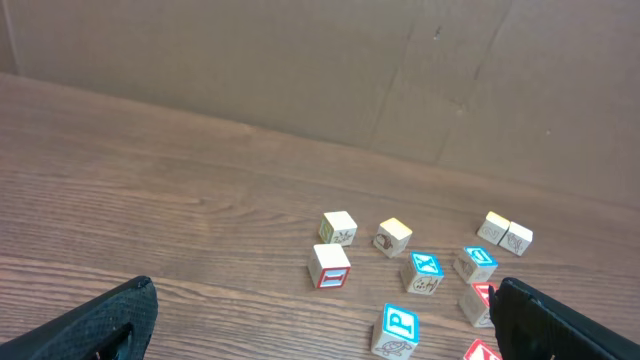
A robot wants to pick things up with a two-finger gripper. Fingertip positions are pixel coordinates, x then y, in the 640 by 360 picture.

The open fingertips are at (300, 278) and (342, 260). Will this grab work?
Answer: Yes

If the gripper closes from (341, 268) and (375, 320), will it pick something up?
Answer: No

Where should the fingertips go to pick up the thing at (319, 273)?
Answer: [[308, 250], [336, 297]]

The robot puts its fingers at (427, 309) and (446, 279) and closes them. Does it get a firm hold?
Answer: No

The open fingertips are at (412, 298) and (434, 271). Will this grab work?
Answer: Yes

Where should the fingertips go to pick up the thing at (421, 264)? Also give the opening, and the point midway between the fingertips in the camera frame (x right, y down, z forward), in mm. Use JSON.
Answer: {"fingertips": [[385, 260], [454, 292]], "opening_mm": 78, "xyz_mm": [107, 104, 354]}

